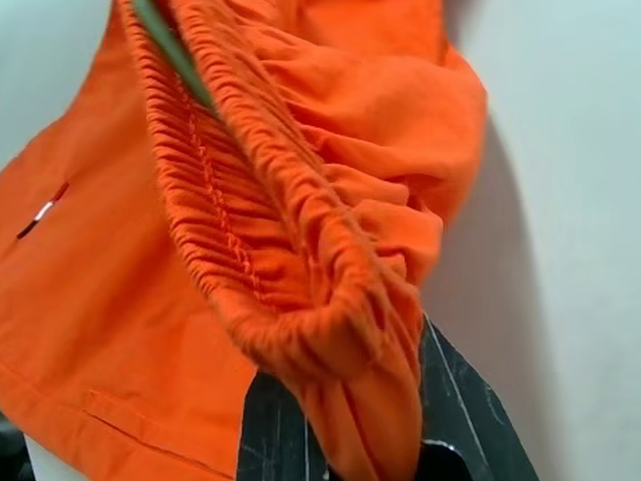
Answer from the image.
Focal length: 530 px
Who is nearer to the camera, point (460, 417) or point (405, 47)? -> point (460, 417)
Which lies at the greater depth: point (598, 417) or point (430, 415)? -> point (598, 417)
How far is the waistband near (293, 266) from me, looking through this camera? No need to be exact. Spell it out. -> seven centimetres
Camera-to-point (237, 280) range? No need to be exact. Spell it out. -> seven centimetres
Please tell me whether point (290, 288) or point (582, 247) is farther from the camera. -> point (582, 247)
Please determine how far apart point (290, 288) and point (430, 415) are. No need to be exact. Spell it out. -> two centimetres
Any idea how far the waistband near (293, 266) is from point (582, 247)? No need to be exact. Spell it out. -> twelve centimetres
